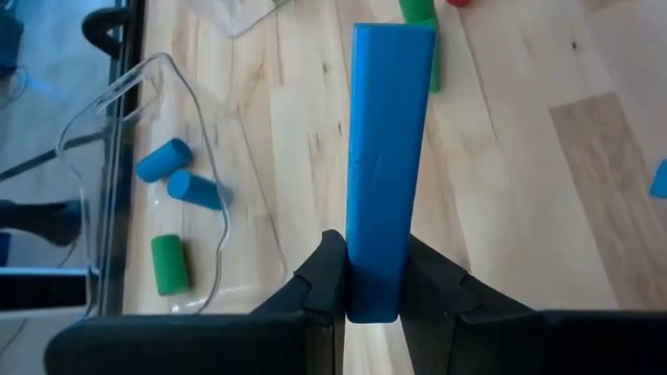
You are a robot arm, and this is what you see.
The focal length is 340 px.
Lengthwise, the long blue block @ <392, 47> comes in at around 7.1 centimetres.
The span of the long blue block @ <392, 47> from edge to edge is 1.6 centimetres.
